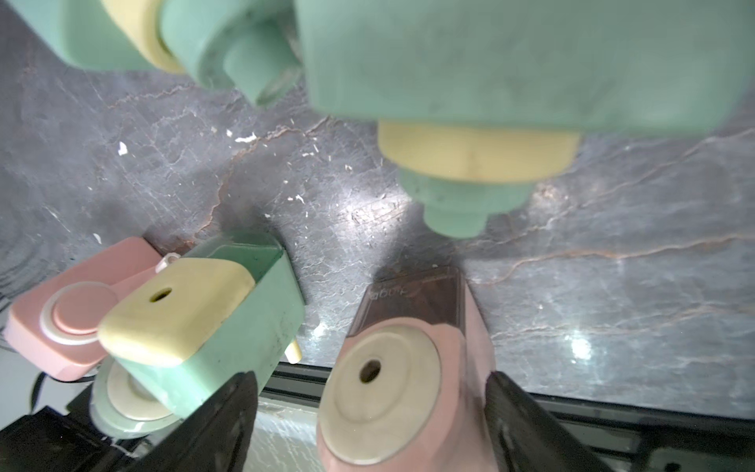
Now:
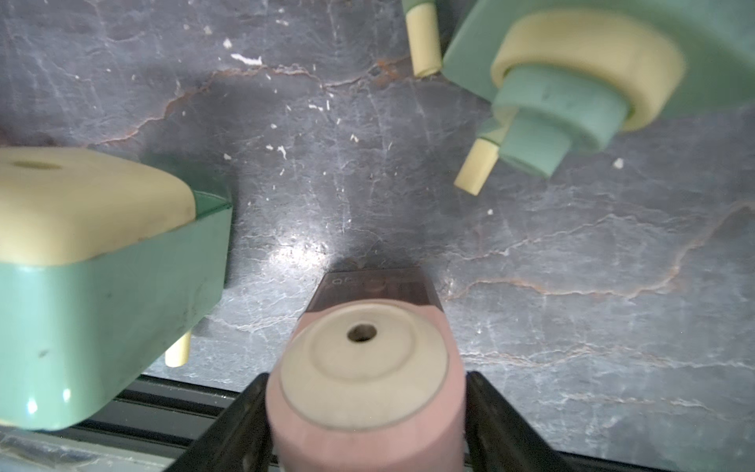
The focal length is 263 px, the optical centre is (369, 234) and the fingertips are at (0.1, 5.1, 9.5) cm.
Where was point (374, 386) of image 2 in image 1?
[377, 424]
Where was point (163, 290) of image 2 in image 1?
[256, 336]
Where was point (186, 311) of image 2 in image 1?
[279, 339]
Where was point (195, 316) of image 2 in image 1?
[288, 337]
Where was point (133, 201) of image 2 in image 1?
[208, 302]
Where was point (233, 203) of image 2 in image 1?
[284, 248]
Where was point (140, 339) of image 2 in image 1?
[253, 371]
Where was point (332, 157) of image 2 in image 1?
[337, 190]
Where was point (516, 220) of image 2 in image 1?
[550, 189]
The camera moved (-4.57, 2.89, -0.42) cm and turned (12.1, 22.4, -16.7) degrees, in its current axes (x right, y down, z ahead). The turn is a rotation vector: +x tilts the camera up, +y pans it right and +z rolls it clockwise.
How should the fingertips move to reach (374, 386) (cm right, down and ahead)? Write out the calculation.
Match in image 1: (377, 424)
Lens distortion: small
With the camera's turn undone = (377, 424) rotated by (-12.1, -22.4, 16.7) degrees = (171, 534)
Parallax in x = 171 − 374 = -203 px
Pixels from centre = 171 − 369 = -198 px
Depth = (focal length × move right − pixels from centre × move ahead) ÷ parallax = (263 × (-4.57) − (-198) × (-0.42)) ÷ (-203) = (-1201.91 − 83.16) ÷ (-203) = -1285.07 ÷ (-203) = 6.3 cm
Right of the camera ≈ 0.1 cm
Down from the camera ≈ 3.4 cm
From the fingertips = (right, down, depth) − fingertips = (0.1, 3.4, 6.3) − (0.1, 5.1, 9.5) = (0.0, -1.7, -3.2) cm
Would closing now pinch that exact spot? no
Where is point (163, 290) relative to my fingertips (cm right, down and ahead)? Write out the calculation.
Match in image 1: (256, 336)
Lens distortion: small
With the camera's turn undone = (256, 336) rotated by (-12.1, -22.4, 16.7) degrees = (19, 383)
Parallax in x = 19 − 163 = -144 px
Pixels from centre = 19 − 369 = -350 px
Depth = (focal length × move right − pixels from centre × move ahead) ÷ parallax = (263 × (-4.57) − (-350) × (-0.42)) ÷ (-144) = (-1201.91 − 147) ÷ (-144) = -1348.91 ÷ (-144) = 9.4 cm
Right of the camera ≈ -7.3 cm
Down from the camera ≈ 1.8 cm
From the fingertips = (right, down, depth) − fingertips = (-7.3, 1.8, 9.4) − (0.1, 5.1, 9.5) = (-7.4, -3.3, -0.1) cm
Would closing now pinch that exact spot? no
